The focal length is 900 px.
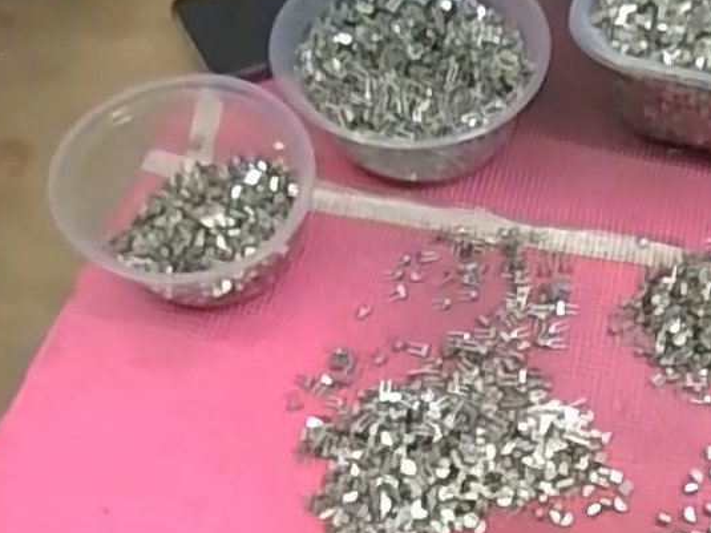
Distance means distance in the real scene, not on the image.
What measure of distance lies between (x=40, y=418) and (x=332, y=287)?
141 millimetres

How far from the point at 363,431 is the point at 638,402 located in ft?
0.421

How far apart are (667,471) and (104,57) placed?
0.422 meters

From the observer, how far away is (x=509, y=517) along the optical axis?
384 mm

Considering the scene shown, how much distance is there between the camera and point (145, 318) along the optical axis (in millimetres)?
465

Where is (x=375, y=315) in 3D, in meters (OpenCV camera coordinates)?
(0.012, 0.025, 0.454)

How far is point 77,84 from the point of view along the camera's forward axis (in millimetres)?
601

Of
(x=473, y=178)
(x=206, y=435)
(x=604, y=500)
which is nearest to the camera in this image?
(x=604, y=500)

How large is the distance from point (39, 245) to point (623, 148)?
311 mm

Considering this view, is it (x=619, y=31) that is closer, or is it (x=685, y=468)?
(x=685, y=468)

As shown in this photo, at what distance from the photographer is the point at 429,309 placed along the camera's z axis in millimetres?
450

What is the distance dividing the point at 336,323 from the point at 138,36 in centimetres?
26.6

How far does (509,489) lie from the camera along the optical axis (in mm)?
390

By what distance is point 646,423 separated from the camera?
1.300 feet

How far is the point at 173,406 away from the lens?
0.437 m

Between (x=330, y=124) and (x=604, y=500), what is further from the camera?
(x=330, y=124)

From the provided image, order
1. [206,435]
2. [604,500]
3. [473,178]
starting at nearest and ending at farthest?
1. [604,500]
2. [206,435]
3. [473,178]

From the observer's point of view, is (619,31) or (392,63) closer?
(619,31)

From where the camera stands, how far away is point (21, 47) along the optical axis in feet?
2.001

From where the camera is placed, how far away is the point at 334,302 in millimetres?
462

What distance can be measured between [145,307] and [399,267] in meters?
0.120

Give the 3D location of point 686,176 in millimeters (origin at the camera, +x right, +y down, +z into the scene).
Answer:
(182, -52, 480)

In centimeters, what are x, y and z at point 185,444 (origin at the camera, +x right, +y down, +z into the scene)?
(-7.2, 8.1, 42.6)
